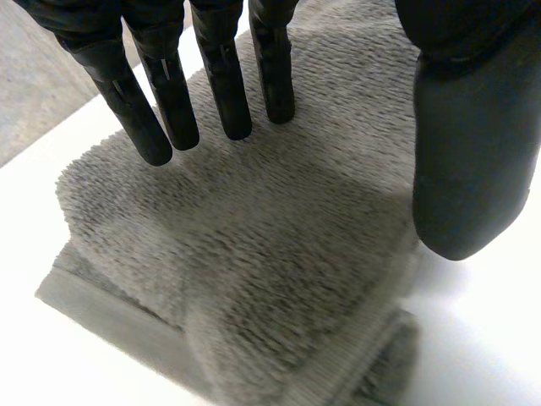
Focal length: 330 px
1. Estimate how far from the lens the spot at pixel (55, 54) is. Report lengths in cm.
52.4 cm
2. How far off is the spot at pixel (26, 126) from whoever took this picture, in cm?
52.7 cm
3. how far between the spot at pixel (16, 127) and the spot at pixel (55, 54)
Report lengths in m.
0.131 m
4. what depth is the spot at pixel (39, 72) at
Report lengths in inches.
20.4 in
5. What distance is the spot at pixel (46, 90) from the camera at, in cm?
53.1 cm
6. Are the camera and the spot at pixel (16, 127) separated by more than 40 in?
no
